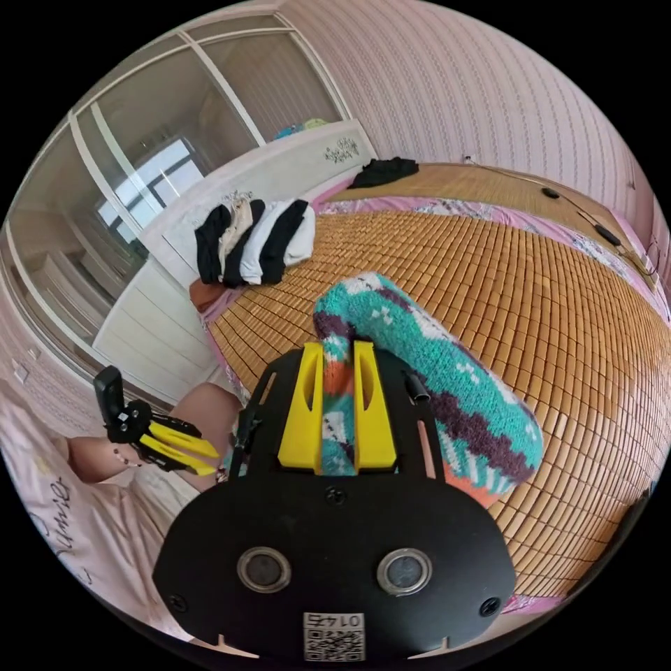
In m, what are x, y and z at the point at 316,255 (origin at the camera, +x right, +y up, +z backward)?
(-0.075, 0.327, -0.691)

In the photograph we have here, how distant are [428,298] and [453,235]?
29.2 centimetres

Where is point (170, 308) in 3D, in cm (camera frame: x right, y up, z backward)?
(-109.8, 22.8, -101.7)

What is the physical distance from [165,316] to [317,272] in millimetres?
1148

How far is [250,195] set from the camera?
916 millimetres

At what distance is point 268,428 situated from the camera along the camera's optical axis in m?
0.068

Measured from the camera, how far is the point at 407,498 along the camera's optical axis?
0.042 metres

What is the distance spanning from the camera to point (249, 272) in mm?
593

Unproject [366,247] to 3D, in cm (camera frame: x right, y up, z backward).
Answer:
(10.0, 31.4, -59.9)

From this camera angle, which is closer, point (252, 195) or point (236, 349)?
point (236, 349)

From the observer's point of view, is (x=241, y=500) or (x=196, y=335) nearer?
(x=241, y=500)

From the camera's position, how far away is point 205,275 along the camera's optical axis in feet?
1.993

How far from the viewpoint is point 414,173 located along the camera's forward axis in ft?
3.161

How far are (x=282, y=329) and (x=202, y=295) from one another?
52.5cm

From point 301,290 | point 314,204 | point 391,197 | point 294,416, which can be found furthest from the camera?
point 314,204

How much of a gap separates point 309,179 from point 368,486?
1.565m

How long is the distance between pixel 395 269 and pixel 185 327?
4.561ft

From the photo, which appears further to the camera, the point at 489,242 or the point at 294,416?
the point at 489,242

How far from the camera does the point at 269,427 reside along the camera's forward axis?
68 mm

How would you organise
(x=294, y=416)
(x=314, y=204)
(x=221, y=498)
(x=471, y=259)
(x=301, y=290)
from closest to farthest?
(x=221, y=498), (x=294, y=416), (x=471, y=259), (x=301, y=290), (x=314, y=204)

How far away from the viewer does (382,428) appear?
68mm

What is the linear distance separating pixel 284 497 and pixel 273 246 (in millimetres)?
690

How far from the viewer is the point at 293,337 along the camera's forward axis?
0.489 meters
